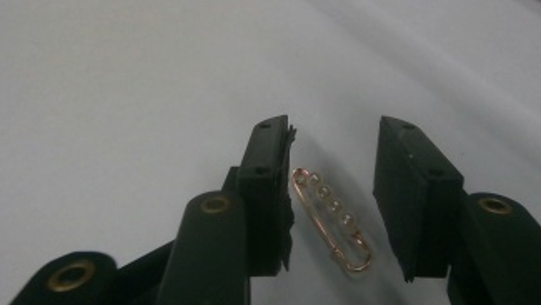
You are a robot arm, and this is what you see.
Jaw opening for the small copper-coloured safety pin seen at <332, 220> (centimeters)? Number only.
1.1
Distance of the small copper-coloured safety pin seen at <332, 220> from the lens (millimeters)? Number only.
117
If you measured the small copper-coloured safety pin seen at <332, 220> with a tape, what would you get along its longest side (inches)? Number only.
1.5
